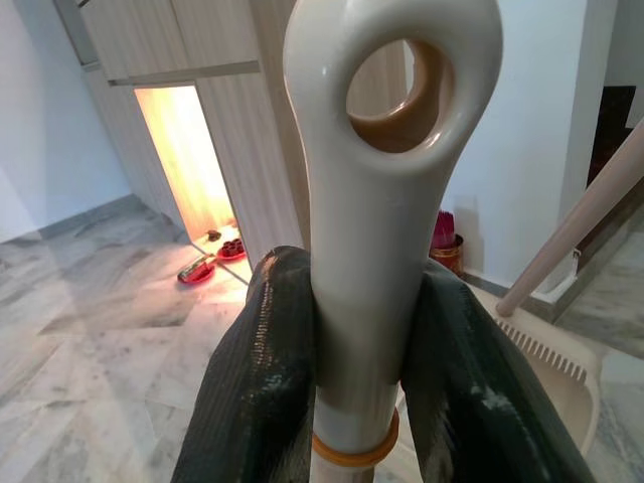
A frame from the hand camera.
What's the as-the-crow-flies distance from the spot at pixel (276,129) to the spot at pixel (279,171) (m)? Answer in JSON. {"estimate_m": 0.103}
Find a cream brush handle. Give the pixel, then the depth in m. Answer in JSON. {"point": [378, 200], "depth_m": 0.062}
